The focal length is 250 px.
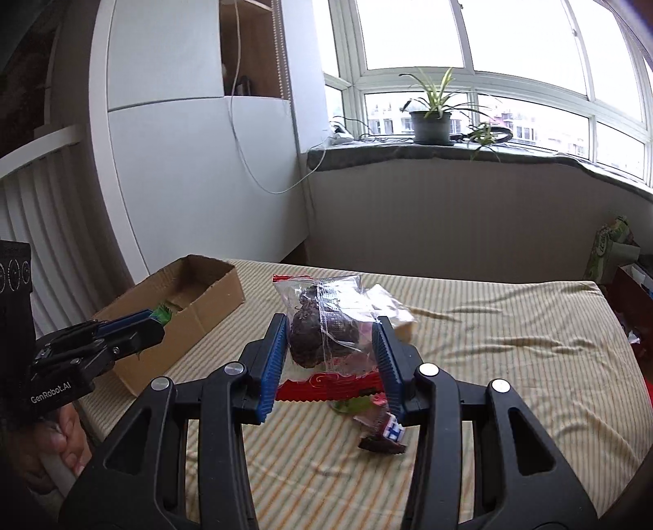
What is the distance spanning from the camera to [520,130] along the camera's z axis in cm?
100.3

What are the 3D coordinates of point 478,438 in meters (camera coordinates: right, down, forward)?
(0.048, 0.057, 0.053)

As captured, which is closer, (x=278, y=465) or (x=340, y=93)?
(x=278, y=465)

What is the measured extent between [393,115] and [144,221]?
1.413 metres

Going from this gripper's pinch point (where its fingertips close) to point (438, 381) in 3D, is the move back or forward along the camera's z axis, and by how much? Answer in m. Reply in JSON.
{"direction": "back", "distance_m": 0.062}

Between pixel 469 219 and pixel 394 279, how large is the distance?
0.448m

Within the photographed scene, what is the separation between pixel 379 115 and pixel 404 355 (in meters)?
1.563

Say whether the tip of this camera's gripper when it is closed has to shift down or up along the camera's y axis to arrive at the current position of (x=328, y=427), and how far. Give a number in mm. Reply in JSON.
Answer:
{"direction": "down", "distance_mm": 122}

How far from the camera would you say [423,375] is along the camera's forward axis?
0.071m

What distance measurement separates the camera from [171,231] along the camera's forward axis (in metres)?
0.431

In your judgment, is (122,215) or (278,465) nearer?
(278,465)

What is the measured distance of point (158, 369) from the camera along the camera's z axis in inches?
9.81

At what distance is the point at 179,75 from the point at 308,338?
577 mm

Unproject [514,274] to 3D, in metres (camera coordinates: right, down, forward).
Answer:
(0.630, 0.057, 0.677)

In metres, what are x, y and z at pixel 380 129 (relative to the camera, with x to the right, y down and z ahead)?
(0.324, -0.780, 1.365)

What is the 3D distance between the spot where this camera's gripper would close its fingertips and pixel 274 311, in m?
0.258

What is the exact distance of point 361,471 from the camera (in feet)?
0.498

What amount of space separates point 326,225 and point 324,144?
14.12 inches

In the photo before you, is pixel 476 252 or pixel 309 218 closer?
pixel 476 252

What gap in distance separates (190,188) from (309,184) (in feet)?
1.542

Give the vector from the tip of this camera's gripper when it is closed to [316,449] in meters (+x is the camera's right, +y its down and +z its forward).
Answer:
(-0.011, 0.134, 0.047)

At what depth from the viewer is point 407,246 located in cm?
80.3

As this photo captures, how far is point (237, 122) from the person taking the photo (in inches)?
21.51

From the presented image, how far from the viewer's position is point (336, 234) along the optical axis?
35.72 inches

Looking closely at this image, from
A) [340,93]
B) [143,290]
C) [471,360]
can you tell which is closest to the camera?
[471,360]

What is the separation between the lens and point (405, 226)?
778mm

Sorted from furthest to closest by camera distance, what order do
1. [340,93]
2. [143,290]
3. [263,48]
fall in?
1. [340,93]
2. [263,48]
3. [143,290]
